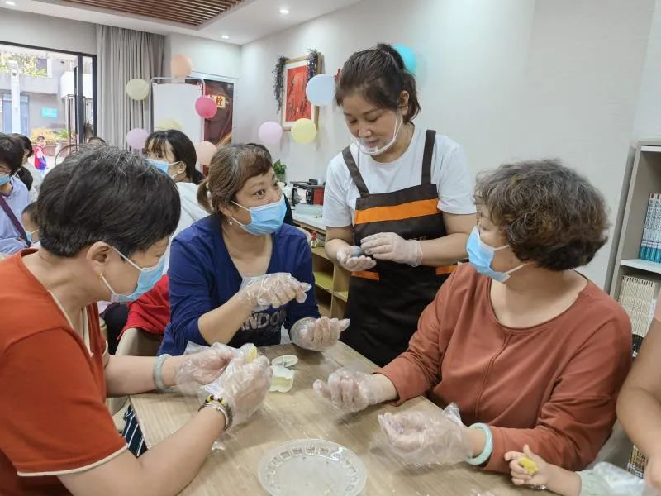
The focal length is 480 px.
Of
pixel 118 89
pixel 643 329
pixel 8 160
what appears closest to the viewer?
pixel 643 329

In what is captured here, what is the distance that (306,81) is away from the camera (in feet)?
17.7

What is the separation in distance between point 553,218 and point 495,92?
2.49m

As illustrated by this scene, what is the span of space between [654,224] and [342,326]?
180 centimetres

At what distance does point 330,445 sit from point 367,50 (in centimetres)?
137

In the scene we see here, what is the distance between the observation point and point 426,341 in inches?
58.2

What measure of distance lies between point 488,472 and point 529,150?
2.23 metres

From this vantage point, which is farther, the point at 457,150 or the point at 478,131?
the point at 478,131

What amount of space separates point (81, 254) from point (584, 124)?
2.52 m

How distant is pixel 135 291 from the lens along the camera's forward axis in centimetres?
109

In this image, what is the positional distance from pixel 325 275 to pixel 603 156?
8.89 ft

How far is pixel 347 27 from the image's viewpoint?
4773 mm

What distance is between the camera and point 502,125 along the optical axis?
331cm

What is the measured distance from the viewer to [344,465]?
1.05 meters

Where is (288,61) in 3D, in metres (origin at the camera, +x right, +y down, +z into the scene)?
(-0.49, -2.20, 5.70)

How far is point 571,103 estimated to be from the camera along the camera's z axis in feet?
8.51

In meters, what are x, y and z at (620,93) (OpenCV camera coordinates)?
(1.44, -0.77, 2.40)

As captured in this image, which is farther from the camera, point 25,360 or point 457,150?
point 457,150

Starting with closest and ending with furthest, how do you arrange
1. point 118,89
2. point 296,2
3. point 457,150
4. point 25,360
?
1. point 25,360
2. point 457,150
3. point 296,2
4. point 118,89

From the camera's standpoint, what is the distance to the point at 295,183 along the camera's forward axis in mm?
5262

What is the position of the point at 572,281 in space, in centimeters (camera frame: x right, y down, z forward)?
(63, 9, 126)

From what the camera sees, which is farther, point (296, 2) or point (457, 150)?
point (296, 2)

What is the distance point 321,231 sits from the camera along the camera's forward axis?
14.4ft
